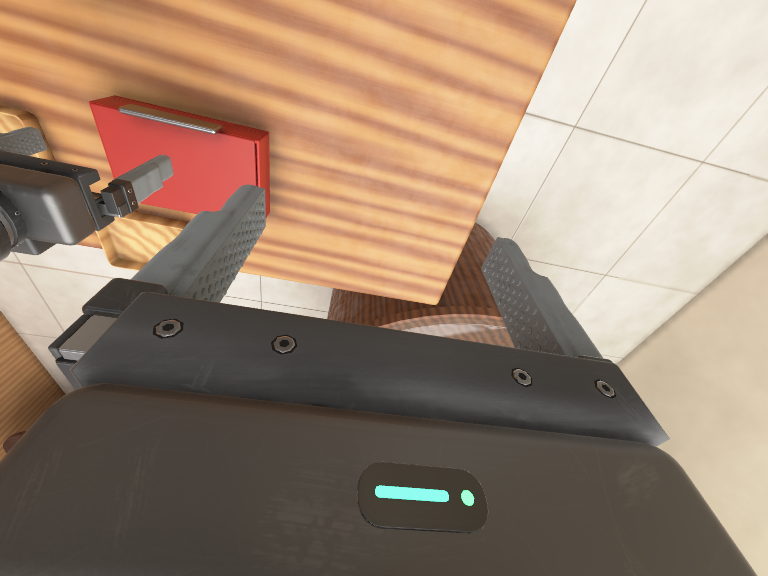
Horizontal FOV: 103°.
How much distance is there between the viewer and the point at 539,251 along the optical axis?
1547mm

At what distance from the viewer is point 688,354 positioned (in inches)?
68.05

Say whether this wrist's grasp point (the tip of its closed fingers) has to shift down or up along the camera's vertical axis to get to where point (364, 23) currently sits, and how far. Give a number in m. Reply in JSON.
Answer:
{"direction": "up", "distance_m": 0.315}

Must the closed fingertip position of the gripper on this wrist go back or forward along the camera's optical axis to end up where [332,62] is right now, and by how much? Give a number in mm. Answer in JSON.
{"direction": "forward", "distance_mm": 274}

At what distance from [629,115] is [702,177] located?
1.615ft

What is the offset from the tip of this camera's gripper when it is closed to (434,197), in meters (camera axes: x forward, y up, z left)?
(0.399, 0.134, -0.091)

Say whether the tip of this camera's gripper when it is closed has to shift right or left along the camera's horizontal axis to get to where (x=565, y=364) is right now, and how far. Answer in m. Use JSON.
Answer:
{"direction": "right", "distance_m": 0.043}

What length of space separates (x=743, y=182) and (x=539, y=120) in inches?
38.97

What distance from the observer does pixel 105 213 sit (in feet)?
0.849

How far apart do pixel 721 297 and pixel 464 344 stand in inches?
92.65

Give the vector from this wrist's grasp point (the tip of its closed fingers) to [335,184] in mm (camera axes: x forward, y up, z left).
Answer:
(383, 152, 84)

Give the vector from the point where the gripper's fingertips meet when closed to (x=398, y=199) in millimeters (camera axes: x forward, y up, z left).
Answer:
(401, 131, -26)

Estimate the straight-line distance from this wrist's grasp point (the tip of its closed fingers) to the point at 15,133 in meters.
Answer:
0.386

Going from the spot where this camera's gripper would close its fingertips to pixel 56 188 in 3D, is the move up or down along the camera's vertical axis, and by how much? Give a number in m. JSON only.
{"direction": "up", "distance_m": 0.042}

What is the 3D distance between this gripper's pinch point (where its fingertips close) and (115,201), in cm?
24.6

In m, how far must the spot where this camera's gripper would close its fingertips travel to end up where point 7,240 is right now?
0.262

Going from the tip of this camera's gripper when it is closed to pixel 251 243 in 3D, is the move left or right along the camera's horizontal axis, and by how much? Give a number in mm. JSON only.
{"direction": "left", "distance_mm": 55}

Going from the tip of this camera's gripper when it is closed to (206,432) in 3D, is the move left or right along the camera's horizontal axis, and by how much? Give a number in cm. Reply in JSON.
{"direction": "left", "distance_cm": 2.5}

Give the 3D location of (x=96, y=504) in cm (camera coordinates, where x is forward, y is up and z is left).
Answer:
(3.6, -2.5, 3.3)

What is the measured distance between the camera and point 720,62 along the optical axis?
3.473 feet
